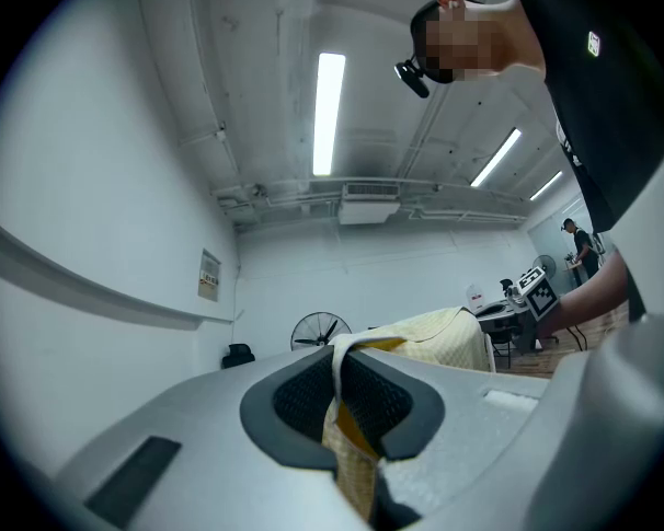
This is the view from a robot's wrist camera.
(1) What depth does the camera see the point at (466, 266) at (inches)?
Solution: 119 in
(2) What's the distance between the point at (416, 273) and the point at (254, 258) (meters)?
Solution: 2.90 m
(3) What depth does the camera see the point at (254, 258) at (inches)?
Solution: 105 in
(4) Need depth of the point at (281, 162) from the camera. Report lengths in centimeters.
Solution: 200 cm
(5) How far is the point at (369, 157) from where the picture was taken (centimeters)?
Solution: 232 cm
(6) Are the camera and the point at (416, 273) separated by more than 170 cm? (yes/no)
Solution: yes
